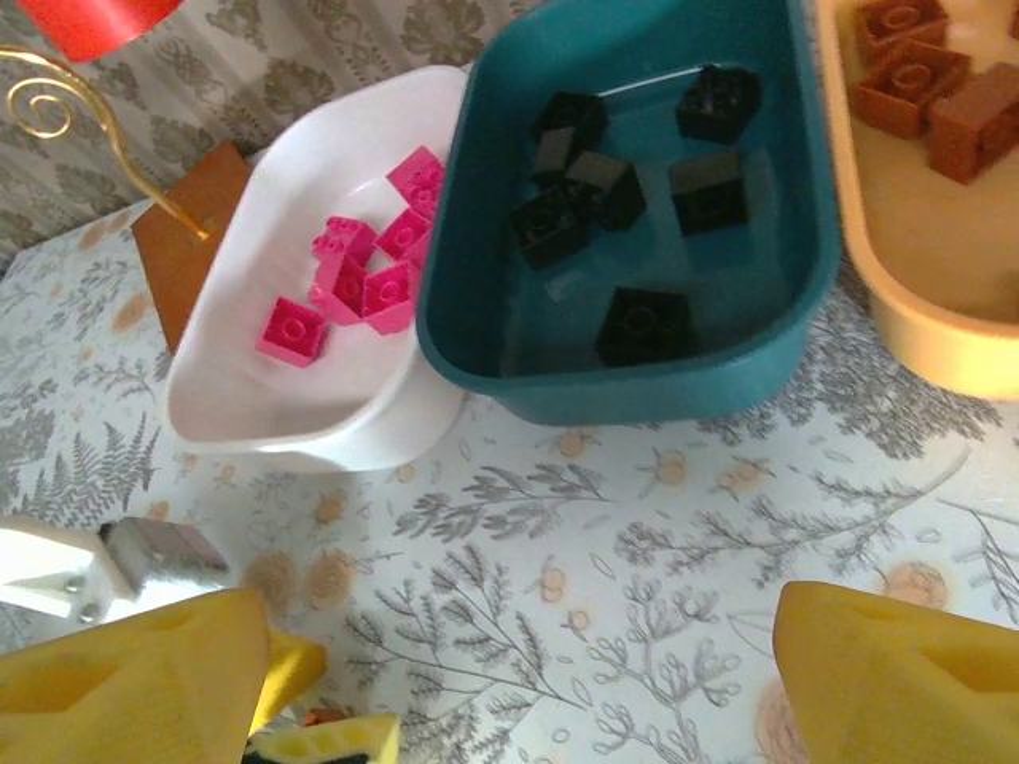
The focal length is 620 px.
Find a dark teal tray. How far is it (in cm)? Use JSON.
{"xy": [639, 374], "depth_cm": 21.0}
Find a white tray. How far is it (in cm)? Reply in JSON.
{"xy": [287, 400], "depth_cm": 37.8}
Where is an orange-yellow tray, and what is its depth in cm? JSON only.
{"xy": [924, 328], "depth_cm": 18.5}
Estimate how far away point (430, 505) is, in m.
0.303
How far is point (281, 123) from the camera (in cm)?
55.4
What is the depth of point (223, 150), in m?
0.549
